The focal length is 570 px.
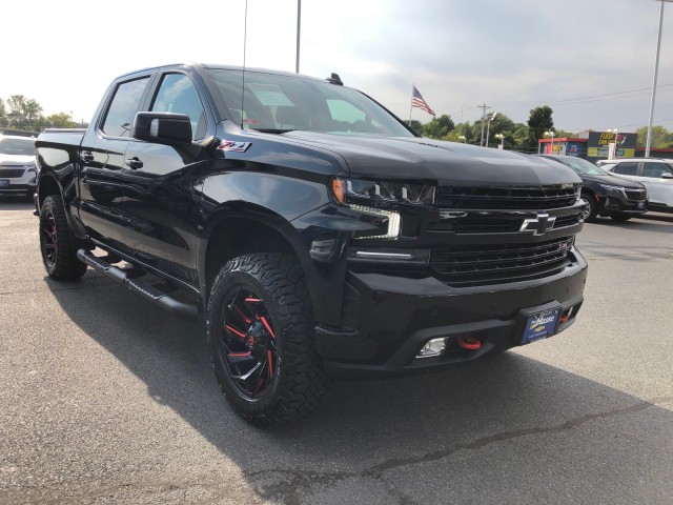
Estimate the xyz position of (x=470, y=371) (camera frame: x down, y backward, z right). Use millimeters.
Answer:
(797, -3775, 895)

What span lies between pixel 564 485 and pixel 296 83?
302 cm

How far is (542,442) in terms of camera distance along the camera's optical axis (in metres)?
2.88

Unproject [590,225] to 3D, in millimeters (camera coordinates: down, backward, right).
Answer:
(-624, -13156, 5909)

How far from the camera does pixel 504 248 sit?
8.86 ft

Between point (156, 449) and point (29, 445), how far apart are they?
0.59m

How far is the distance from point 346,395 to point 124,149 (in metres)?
2.36

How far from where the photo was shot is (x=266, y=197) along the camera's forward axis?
270 cm

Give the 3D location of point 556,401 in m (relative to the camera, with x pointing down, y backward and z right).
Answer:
(0.89, -3.39, 1.32)

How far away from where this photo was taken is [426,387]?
11.5ft

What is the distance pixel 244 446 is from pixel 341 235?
1174 mm

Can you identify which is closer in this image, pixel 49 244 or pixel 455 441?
pixel 455 441

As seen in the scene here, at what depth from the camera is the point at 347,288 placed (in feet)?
7.80

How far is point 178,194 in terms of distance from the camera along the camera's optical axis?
3369mm

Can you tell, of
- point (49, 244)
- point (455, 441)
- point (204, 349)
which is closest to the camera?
point (455, 441)

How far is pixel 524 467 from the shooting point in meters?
2.63

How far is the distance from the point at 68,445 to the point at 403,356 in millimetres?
1643

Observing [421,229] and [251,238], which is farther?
[251,238]

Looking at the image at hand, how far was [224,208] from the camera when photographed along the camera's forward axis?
2.96 m

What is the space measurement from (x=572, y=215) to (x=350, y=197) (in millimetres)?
1438

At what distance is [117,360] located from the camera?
3.79m

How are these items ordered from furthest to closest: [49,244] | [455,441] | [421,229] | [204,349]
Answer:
1. [49,244]
2. [204,349]
3. [455,441]
4. [421,229]
